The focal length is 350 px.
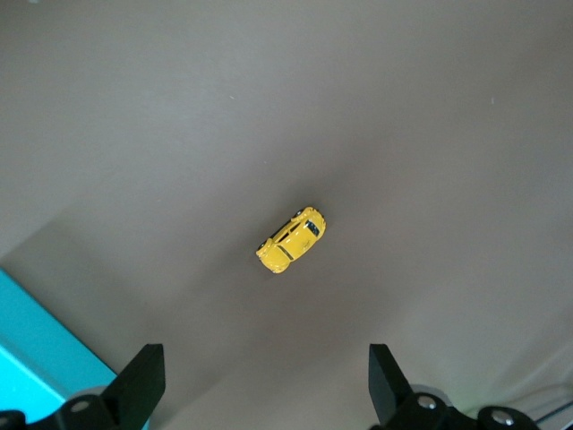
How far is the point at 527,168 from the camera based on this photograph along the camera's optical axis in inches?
21.24

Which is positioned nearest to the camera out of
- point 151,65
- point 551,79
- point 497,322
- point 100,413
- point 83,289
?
point 100,413

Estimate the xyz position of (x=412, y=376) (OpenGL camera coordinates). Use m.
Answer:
(0.212, -0.272, -0.595)

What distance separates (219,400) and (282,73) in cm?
49.5

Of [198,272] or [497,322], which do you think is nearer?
[198,272]

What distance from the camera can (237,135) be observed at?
45.9 cm

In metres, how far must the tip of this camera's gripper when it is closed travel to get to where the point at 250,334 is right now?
0.383

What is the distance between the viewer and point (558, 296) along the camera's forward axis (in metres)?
0.607

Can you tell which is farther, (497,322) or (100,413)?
(497,322)

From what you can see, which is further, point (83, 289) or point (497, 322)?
point (497, 322)

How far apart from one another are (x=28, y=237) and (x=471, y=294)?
26.09 inches

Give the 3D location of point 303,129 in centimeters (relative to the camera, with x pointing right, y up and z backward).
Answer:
(1.9, 12.1, -47.1)

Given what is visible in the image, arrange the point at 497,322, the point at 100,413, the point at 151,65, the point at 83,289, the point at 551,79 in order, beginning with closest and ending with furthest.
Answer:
the point at 100,413, the point at 151,65, the point at 83,289, the point at 551,79, the point at 497,322

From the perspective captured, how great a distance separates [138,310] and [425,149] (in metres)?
0.474

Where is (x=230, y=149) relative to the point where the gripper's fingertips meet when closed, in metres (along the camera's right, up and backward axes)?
(-0.068, 0.155, -0.297)

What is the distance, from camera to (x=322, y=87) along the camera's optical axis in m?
0.462

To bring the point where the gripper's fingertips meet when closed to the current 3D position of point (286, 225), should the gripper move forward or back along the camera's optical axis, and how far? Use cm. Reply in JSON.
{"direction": "forward", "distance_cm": 32.1}

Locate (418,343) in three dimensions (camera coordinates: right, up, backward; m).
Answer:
(0.218, -0.210, -0.581)

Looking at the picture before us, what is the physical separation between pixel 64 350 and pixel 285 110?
1.401ft

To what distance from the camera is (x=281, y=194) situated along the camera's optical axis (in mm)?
487

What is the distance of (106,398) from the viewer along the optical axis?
0.374 ft

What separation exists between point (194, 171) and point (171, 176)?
0.102 ft

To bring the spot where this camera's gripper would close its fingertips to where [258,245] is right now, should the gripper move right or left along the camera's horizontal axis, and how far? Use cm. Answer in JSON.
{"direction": "left", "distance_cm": 3.4}

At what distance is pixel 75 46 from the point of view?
40.5 cm

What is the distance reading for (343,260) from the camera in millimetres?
524

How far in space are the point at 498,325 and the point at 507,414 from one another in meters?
0.606

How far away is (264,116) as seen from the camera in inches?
18.05
